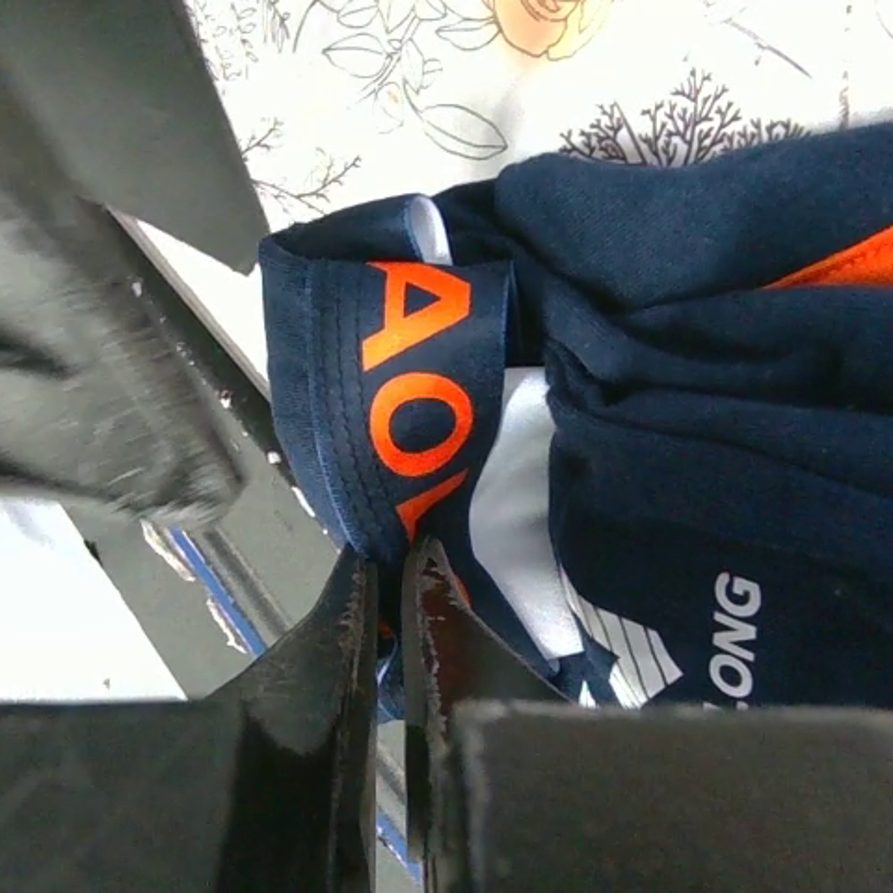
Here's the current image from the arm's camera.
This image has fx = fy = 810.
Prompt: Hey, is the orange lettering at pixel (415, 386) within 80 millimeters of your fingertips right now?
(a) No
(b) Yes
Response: (b) Yes

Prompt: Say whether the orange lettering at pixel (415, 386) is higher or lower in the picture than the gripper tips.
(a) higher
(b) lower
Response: (a) higher

